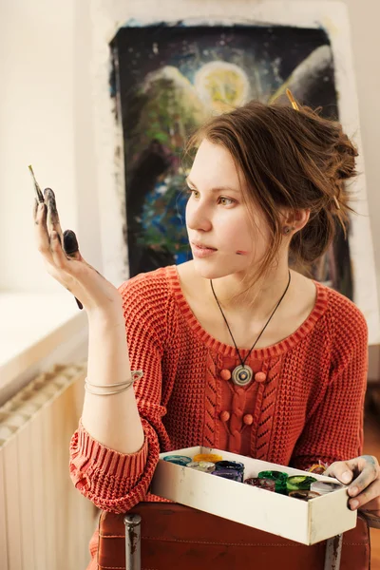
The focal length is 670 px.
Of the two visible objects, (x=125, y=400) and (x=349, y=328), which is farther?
(x=349, y=328)

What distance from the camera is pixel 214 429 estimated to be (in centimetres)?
122

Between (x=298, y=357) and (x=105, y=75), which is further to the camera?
(x=105, y=75)

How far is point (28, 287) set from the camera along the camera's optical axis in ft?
6.31

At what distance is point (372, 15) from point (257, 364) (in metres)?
1.27

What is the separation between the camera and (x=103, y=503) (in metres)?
0.95

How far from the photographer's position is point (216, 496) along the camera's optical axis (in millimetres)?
883

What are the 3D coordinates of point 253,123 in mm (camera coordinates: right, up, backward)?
(105, 267, -1107)

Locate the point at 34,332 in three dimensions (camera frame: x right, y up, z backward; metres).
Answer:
(-0.34, -0.10, -1.46)

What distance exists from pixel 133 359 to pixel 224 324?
189 millimetres

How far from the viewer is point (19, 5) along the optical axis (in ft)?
6.00

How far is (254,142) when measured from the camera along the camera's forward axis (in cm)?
109

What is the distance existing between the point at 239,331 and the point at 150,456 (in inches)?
12.4

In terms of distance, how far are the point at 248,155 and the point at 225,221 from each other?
0.11 meters

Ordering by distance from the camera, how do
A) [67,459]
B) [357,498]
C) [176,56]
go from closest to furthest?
[357,498]
[67,459]
[176,56]

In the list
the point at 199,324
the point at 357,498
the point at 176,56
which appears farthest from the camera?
the point at 176,56

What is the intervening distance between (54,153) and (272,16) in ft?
2.36

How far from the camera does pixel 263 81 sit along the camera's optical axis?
1.86m

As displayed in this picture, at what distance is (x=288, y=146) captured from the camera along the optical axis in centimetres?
110

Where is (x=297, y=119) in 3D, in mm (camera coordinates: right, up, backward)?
(185, 285, -1146)

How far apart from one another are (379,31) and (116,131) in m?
0.84

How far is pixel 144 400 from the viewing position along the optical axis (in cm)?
110

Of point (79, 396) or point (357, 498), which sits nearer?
point (357, 498)
